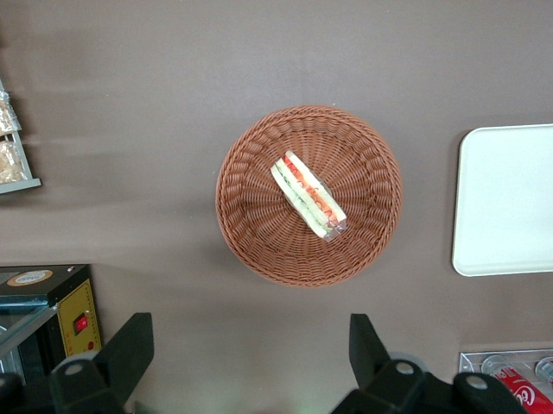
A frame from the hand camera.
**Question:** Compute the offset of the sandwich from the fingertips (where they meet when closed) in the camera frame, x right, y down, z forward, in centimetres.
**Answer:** (5.6, -7.5, 32.3)

